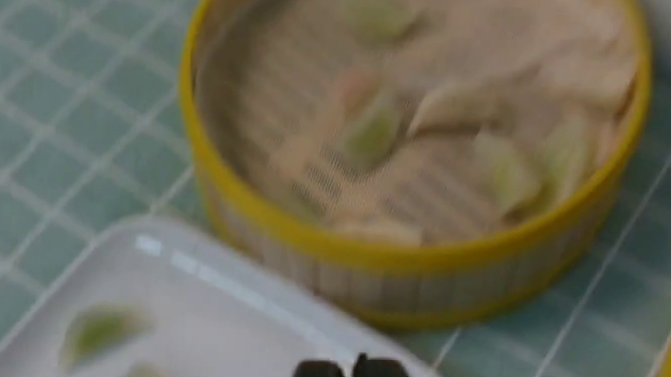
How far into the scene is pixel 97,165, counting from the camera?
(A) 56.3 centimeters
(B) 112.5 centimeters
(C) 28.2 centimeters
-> A
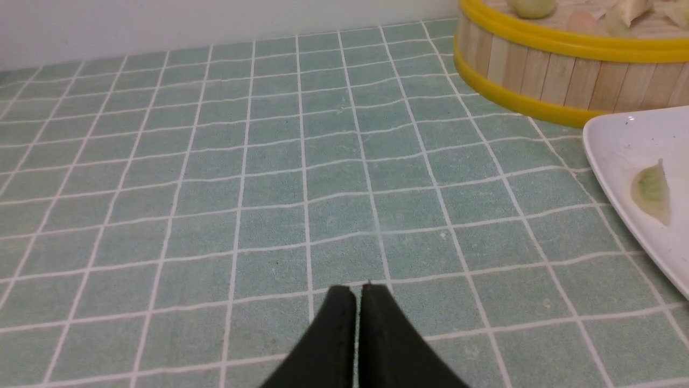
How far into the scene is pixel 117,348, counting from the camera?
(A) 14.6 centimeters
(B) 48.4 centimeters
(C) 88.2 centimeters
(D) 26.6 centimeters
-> D
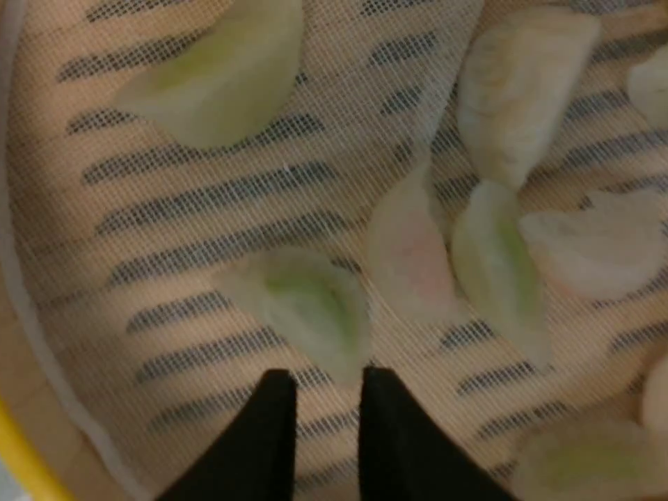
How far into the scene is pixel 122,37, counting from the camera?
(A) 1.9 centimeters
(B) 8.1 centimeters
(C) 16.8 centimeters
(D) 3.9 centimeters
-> C
